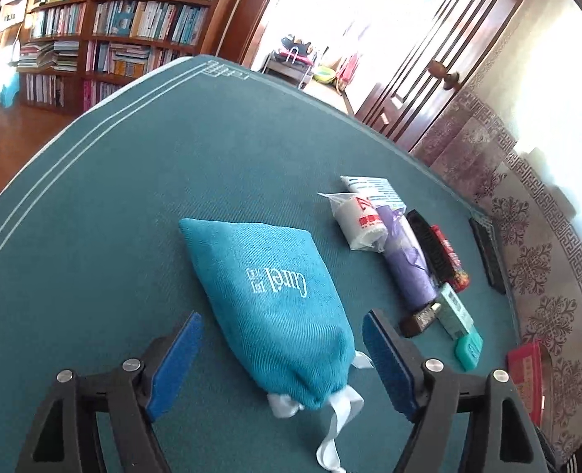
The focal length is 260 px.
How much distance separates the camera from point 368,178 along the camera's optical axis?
297mm

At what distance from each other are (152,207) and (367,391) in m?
0.219

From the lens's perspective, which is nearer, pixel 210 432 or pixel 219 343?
pixel 210 432

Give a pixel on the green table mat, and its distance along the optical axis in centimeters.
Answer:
(119,217), 16.0 centimeters

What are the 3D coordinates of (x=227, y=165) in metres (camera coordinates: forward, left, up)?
(0.236, 0.061, 0.069)

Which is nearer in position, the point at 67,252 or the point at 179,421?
the point at 179,421

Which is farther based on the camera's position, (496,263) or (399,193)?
(496,263)

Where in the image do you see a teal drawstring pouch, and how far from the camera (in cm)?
(277, 300), 13.3 cm

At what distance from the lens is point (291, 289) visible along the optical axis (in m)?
0.143

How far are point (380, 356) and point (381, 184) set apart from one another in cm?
25.0

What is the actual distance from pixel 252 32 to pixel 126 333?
4.526 ft

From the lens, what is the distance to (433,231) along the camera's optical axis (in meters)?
0.274

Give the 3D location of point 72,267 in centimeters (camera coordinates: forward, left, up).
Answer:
(12.4, 14.6, -1.9)

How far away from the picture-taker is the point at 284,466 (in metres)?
0.110

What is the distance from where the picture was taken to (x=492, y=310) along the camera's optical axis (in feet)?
1.038

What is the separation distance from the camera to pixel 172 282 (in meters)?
0.154

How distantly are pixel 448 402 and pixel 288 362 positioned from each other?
3.06 inches

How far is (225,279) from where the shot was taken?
135mm

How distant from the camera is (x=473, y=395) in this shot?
53 millimetres
